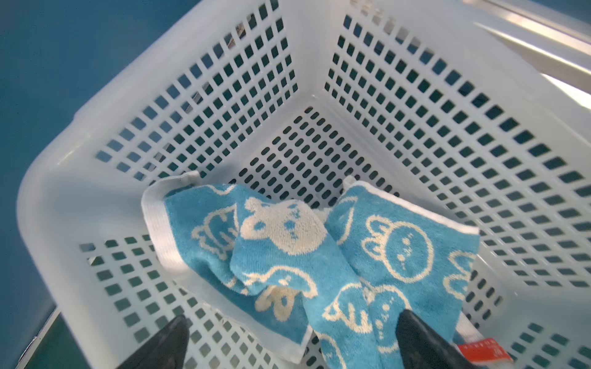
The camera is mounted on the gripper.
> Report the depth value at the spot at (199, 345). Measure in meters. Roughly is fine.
0.16
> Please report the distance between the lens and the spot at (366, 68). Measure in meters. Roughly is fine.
0.18
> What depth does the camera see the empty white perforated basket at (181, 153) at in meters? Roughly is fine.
empty white perforated basket not visible
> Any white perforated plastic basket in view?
yes
